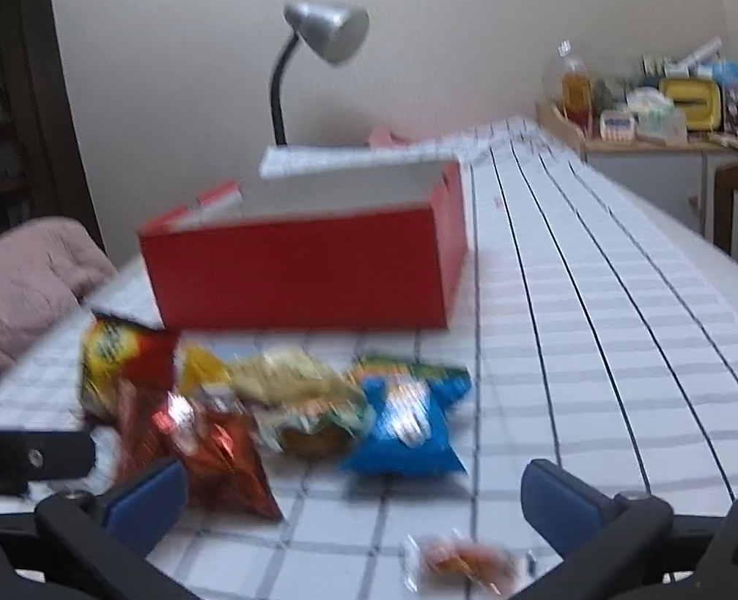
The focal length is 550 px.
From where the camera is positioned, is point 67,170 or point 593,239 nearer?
point 593,239

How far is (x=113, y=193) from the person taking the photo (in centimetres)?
144.5

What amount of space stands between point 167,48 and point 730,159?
140.5cm

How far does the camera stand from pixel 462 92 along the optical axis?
130.5 centimetres

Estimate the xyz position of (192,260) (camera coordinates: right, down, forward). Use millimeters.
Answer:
(-160, -38, 478)

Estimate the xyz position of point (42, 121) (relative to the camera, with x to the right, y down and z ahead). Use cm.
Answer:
(-176.6, -100.3, 248.3)

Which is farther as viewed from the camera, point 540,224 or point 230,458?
point 540,224

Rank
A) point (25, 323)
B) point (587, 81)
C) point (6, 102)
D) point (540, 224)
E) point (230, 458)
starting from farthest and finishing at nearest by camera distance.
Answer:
point (6, 102) > point (587, 81) > point (25, 323) > point (540, 224) > point (230, 458)

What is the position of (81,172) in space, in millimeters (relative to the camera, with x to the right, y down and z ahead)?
(-1537, -707, 2602)

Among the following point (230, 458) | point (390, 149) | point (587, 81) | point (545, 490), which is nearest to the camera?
point (545, 490)

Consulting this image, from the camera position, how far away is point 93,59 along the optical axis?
1294mm

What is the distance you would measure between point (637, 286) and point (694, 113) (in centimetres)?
94.2

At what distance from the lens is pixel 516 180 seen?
3.041ft

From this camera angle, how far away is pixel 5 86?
100.94 inches

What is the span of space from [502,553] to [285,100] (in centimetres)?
130.9

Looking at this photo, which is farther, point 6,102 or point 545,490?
point 6,102

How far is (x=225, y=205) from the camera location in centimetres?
62.7

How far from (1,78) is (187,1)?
7.691 ft

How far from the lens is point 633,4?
1.167m

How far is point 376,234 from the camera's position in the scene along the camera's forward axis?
423 mm

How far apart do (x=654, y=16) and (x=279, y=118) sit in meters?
1.024

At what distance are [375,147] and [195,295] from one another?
2.959ft

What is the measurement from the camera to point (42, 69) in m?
2.382
